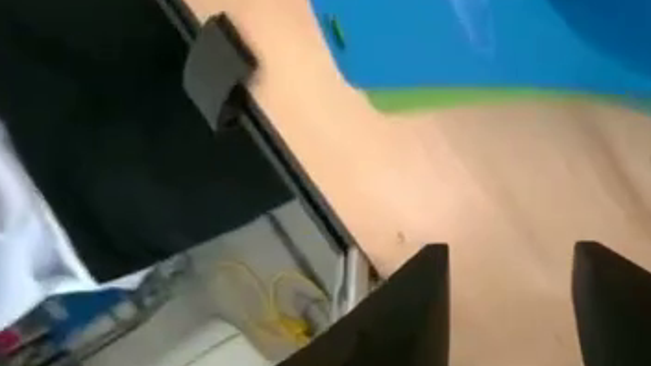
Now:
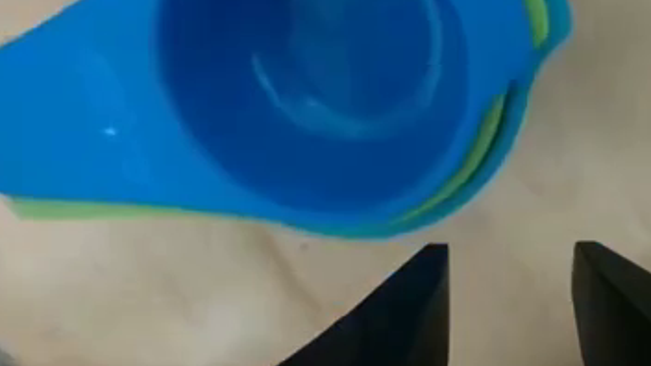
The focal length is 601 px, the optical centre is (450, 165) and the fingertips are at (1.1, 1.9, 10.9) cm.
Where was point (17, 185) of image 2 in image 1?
[375, 79]
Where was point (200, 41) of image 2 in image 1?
out of view
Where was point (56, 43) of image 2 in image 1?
out of view
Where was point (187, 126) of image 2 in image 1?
out of view
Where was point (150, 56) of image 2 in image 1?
out of view
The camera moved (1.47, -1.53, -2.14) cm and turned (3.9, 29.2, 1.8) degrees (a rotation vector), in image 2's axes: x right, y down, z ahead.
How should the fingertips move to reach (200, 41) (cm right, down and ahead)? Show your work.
In image 1: out of view, so can't triangulate
Estimated depth: about 11.3 cm
Right of the camera = (x - centre x) * depth / focal length = (200 - 450) * 11.3 / 601 = -4.7 cm
Down from the camera = (y - centre y) * depth / focal length = (41 - 165) * 11.3 / 601 = -2.3 cm
From the fingertips = (right, down, depth) - fingertips = (-4.7, -2.3, 11.3) - (1.1, 1.9, 10.9) = (-5.8, -4.2, 0.4) cm
Between the fingers? no
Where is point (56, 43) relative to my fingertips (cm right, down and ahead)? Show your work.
In image 1: out of view, so can't triangulate
Estimated depth: about 11.5 cm
Right of the camera: about -7.7 cm
Down from the camera: about -2.4 cm
From the fingertips = (right, down, depth) - fingertips = (-7.7, -2.4, 11.5) - (1.1, 1.9, 10.9) = (-8.8, -4.3, 0.6) cm
Between the fingers? no
